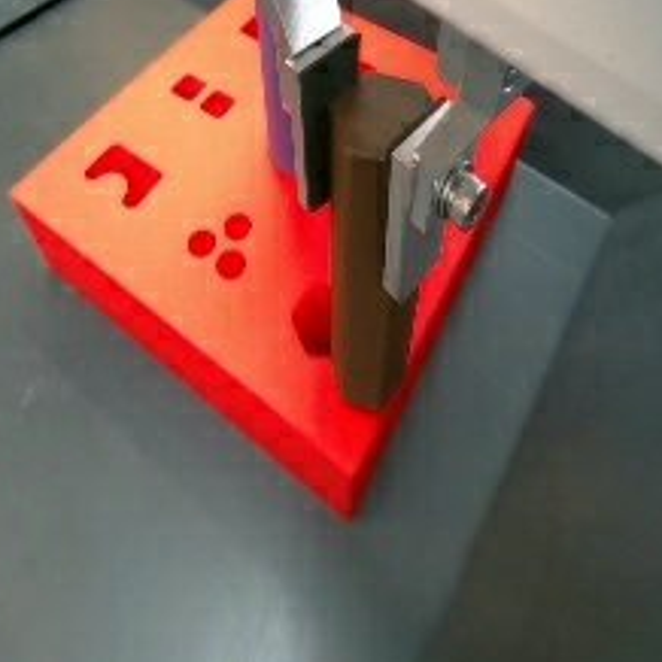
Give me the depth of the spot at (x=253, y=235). 25.3 cm or so.
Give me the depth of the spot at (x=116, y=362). 27.9 cm or so.
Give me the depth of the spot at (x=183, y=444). 25.7 cm or so.
